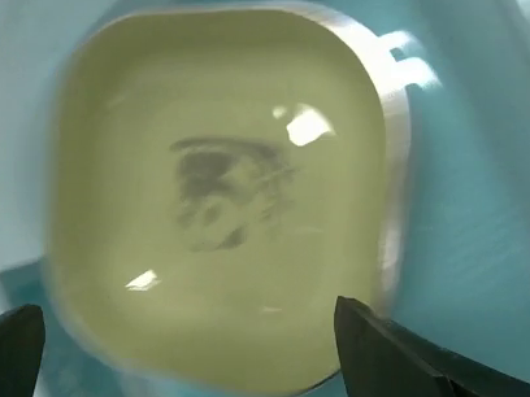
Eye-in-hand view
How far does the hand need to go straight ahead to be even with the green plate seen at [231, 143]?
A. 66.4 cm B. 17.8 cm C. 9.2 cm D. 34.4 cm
C.
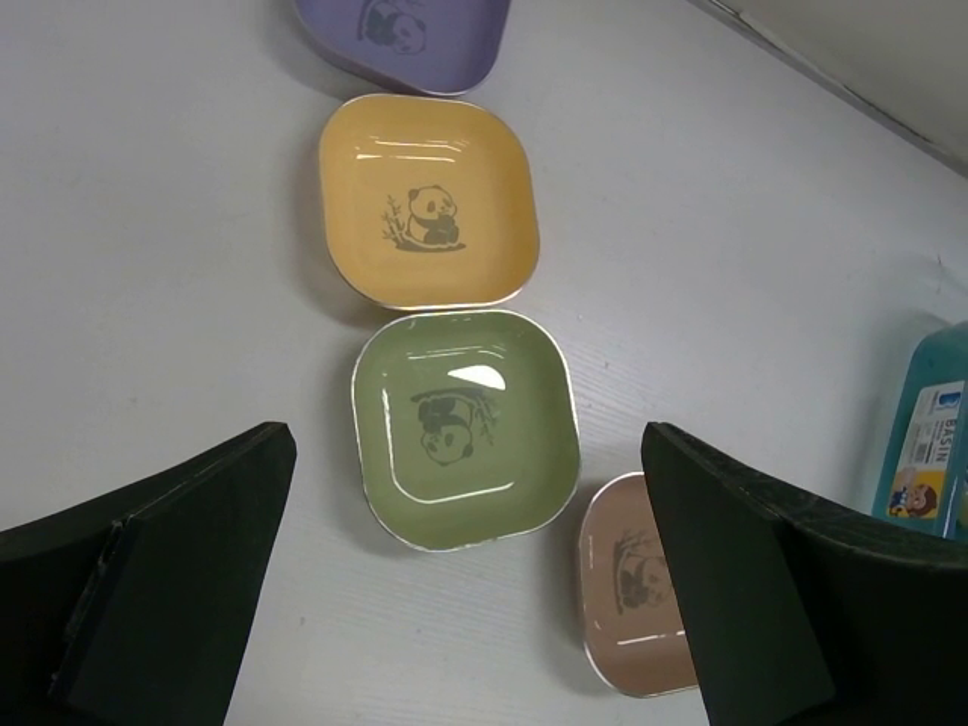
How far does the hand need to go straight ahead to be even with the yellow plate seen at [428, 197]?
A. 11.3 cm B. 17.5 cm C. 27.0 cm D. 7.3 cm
C.
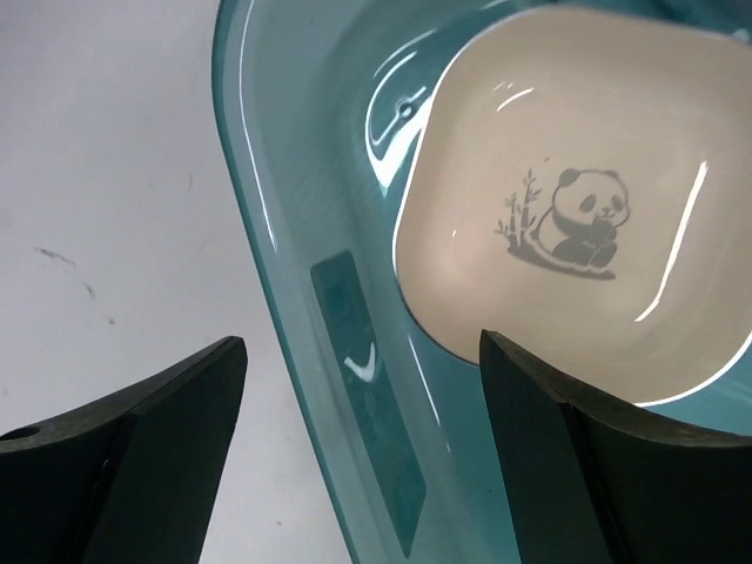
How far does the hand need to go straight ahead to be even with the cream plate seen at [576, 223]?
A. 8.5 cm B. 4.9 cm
A.
